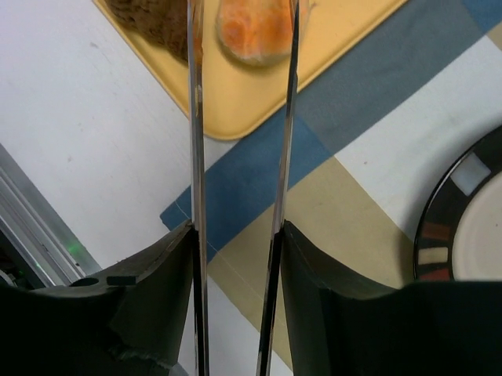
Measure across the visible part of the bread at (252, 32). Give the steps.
Physical size ~ 5.5 cm
Edge pixels: (216, 32), (292, 32)
Size in pixels = 292 - 216 = 76 px
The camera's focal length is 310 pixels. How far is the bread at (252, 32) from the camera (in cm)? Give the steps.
Depth = focal length * physical size / size in pixels = 310 * 5.5 / 76 = 22.4 cm
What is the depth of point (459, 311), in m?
0.032
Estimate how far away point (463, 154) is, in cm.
21.6
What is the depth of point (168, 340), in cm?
9.9
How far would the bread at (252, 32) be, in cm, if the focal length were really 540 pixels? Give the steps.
Depth = focal length * physical size / size in pixels = 540 * 5.5 / 76 = 39.1 cm
